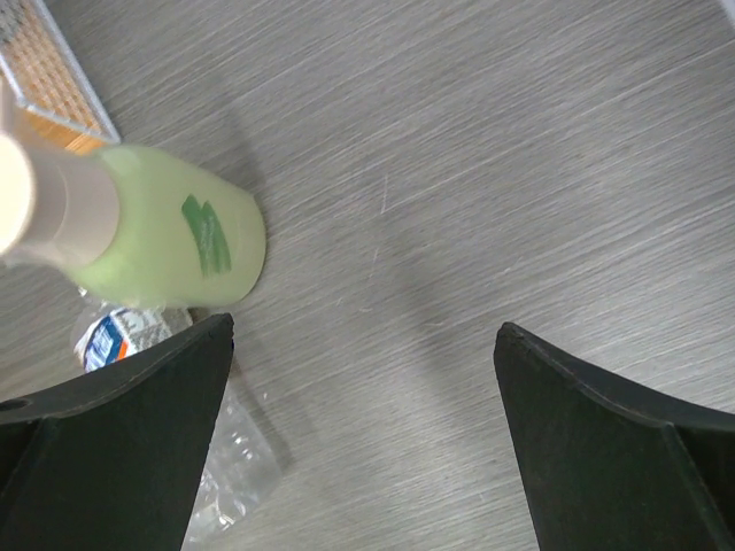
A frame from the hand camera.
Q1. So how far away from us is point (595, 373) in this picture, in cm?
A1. Point (595, 373) sits about 9.7 cm away.

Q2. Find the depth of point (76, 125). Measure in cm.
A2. Roughly 32.9 cm.

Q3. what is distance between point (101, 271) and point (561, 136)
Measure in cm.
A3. 27.3 cm

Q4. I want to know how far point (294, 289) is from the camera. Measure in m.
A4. About 0.319 m from the camera.

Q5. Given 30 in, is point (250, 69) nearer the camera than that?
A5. Yes.

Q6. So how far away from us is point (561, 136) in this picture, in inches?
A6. Roughly 11.4 in.

